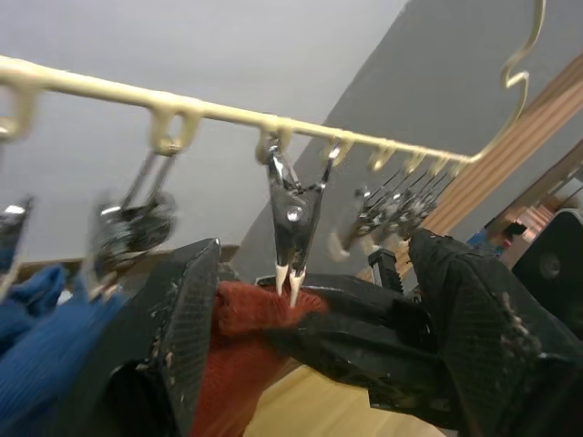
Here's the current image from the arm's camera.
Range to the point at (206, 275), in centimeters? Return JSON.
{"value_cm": 8.7}
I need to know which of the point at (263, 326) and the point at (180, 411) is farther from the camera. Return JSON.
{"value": "point at (263, 326)"}
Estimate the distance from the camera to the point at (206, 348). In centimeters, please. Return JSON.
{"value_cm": 8.4}
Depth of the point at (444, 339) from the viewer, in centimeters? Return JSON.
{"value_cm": 8.2}
